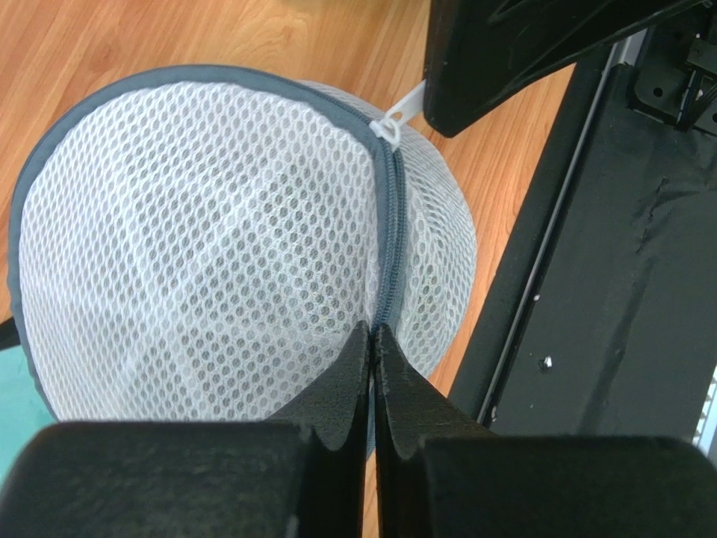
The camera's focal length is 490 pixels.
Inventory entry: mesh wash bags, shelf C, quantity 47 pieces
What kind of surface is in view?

There is a wood-grain surface with a black area beside it.

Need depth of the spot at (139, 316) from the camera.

15.6 cm.

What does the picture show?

A white mesh bag with grey trim and a zip lies on a wood-grain surface, with black gripper parts close to it.

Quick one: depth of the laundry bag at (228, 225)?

15.0 cm.

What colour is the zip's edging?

Bluish grey

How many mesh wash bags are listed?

The entry lists 47 pieces.

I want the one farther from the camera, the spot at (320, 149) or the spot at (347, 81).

The spot at (347, 81).

